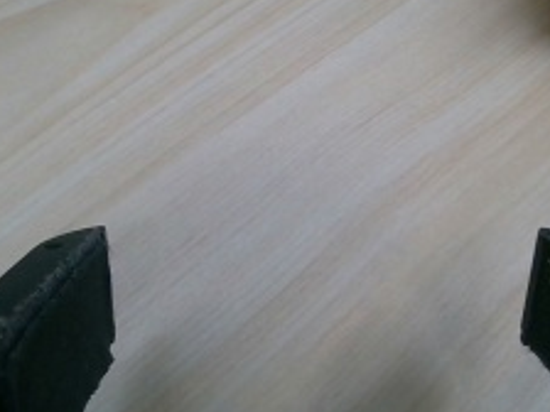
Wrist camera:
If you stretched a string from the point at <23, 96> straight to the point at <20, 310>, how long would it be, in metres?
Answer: 0.100
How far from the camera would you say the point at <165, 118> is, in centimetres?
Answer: 14.8
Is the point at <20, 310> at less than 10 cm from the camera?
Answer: yes
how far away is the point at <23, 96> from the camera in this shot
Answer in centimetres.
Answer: 14.8
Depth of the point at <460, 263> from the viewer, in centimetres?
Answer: 13.2
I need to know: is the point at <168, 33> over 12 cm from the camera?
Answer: yes
